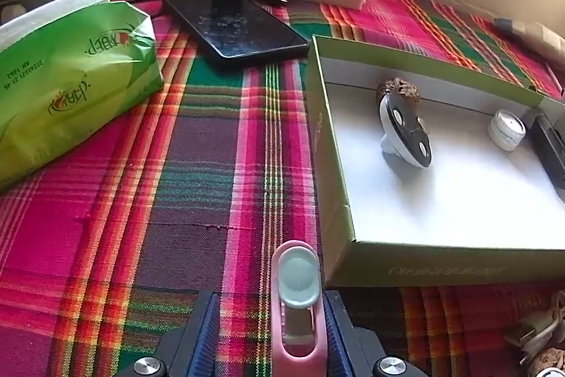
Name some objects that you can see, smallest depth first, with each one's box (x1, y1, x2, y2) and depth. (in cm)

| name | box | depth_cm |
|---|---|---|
| white round lid | [278, 246, 321, 309] | 11.1 |
| white round lid | [488, 110, 526, 151] | 19.4 |

